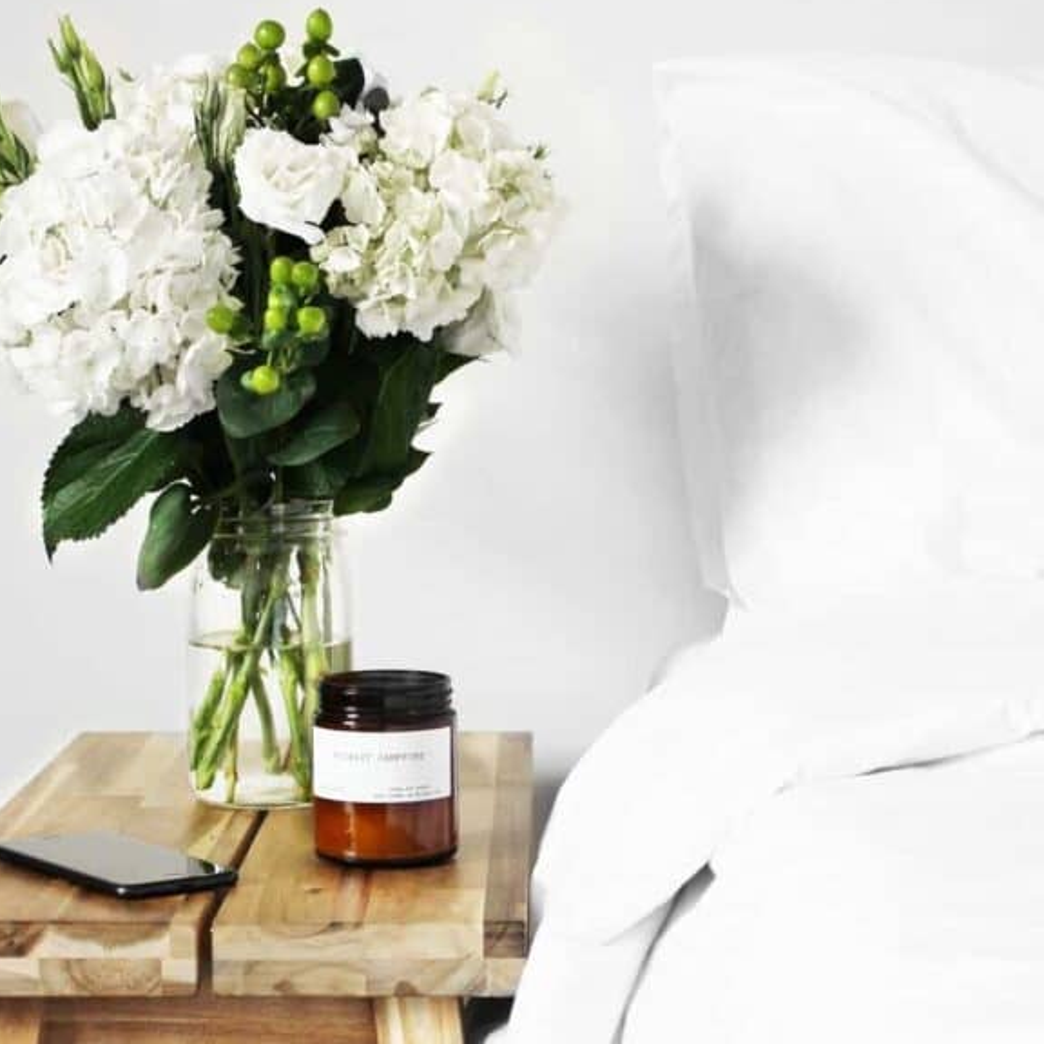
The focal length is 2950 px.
- Could you tell me the width of the glass vase near (x=265, y=651)? I need it in m.
- The glass vase near (x=265, y=651): about 0.09 m.
- how long the glass vase near (x=265, y=651) is? I need it in m.
- Approximately 0.17 m.
- Measured side to side, is the amber glass candle jar near (x=385, y=769) larger than 0.04 m? True or false?
- True.
